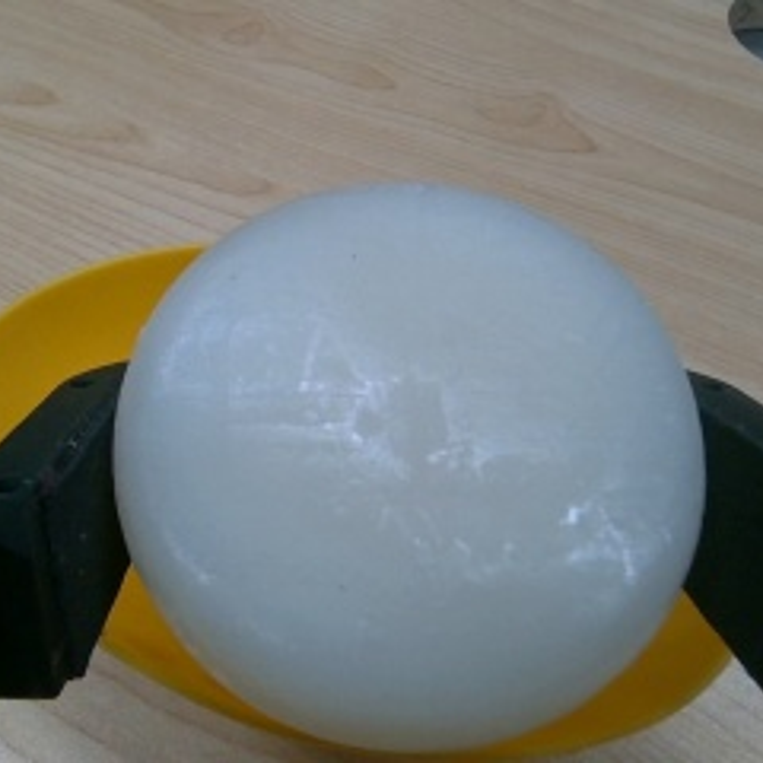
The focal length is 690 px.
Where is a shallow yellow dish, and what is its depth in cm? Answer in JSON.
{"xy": [65, 332], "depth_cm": 12.6}
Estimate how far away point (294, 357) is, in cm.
6.8
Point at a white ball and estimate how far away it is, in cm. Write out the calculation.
Pixel: (411, 462)
Endpoints: (116, 467), (701, 467)
Apparent size = 701 - 116 = 585 px
Physical size ≈ 5.9 cm
Depth = focal length × physical size / apparent size = 690 × 5.9 / 585 = 7.0 cm
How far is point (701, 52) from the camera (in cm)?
23.2
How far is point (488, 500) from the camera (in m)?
0.06
